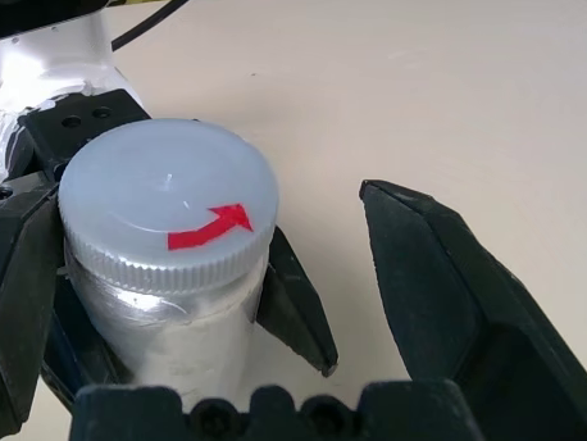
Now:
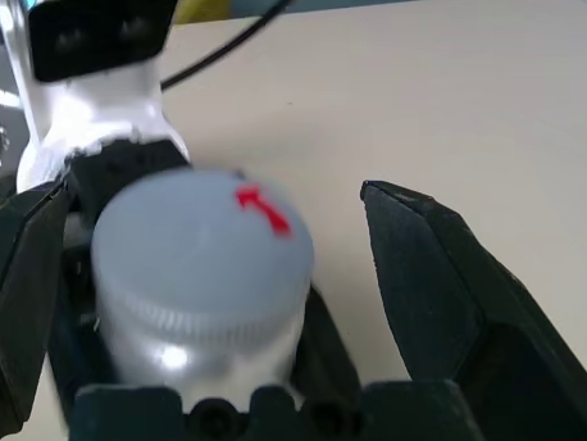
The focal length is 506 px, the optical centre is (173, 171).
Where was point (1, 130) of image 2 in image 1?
out of view
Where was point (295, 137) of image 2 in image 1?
[259, 107]
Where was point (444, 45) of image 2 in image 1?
[405, 13]
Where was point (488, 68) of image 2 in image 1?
[449, 33]
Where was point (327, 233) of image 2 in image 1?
[290, 199]
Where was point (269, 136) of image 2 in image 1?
[233, 107]
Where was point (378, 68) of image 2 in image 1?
[341, 37]
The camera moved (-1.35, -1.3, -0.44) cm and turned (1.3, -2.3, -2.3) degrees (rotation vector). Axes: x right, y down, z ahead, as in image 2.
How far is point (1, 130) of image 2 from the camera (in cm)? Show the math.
Same point in image 1: out of view, so can't triangulate
Depth ≈ 23.4 cm
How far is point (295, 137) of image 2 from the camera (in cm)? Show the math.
Same point in image 1: (259, 107)
Lens distortion: small
With the camera's turn undone = (259, 107) rotated by (-1.3, 2.3, 2.3) degrees = (282, 122)
Disparity in y = 122 - 137 = -15 px
Pixels from centre = 122 - 171 = -49 px
Depth = (focal length * move down - pixels from centre * move ahead) / disparity = (506 * (-1.3) - (-49) * (-0.44)) / (-15) = (-657.8 - 21.56) / (-15) = -679.36 / (-15) = 45.3 cm
